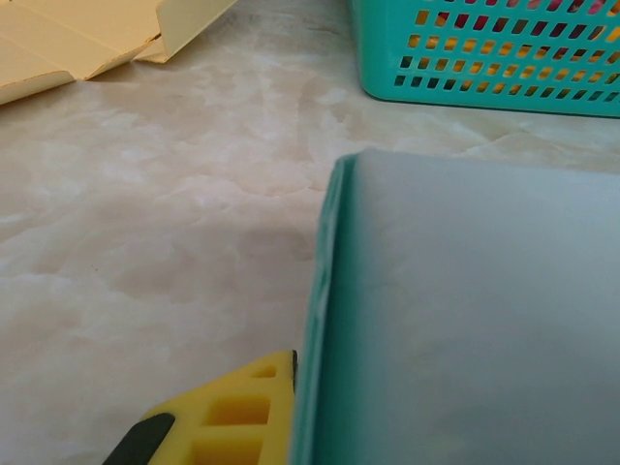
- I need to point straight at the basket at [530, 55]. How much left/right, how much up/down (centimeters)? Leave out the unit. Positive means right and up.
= [12.8, 7.0]
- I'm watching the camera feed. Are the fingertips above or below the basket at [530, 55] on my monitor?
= below
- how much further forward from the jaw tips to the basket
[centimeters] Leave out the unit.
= 17.1
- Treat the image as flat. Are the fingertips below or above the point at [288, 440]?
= above
